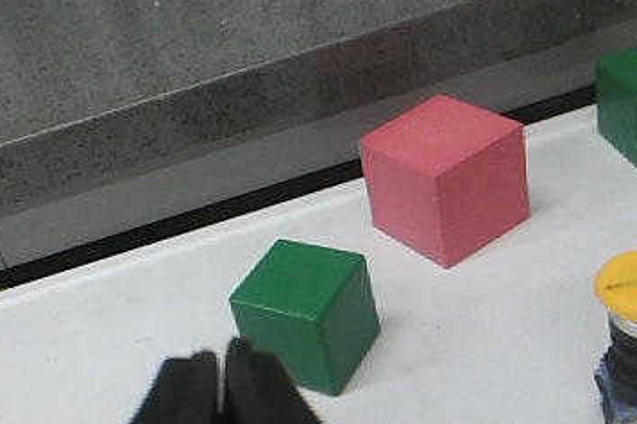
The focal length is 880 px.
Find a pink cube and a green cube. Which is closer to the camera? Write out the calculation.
Pink cube: at (444, 167), depth: about 43.5 cm
Green cube: at (301, 306), depth: about 39.3 cm
Compare the depths: 39.3 < 43.5
Answer: green cube
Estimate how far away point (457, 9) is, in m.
0.498
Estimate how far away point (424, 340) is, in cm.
42.6
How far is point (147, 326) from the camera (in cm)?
48.8
